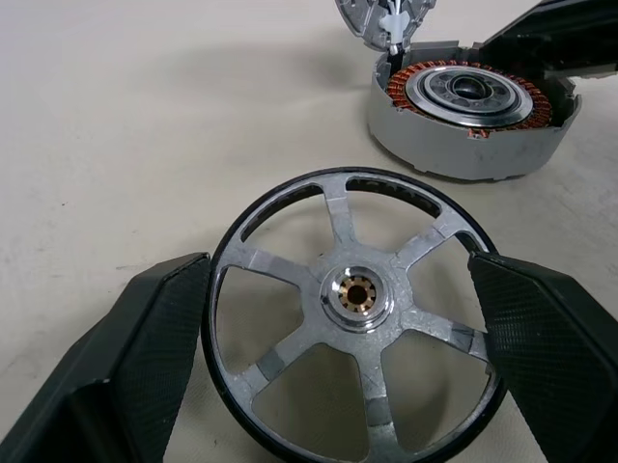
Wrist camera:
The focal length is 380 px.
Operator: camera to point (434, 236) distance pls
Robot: I'd estimate 11.0 cm.
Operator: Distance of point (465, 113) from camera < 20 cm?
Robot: yes
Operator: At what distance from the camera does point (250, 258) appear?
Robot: Approximately 10.5 cm.
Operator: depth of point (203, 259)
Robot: It's roughly 9.3 cm from the lens.
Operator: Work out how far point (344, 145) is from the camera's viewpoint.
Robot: The camera is 18.4 cm from point (344, 145).
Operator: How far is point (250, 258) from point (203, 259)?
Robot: roughly 1.6 cm
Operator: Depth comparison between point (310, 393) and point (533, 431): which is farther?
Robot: Point (310, 393) sits farther back.
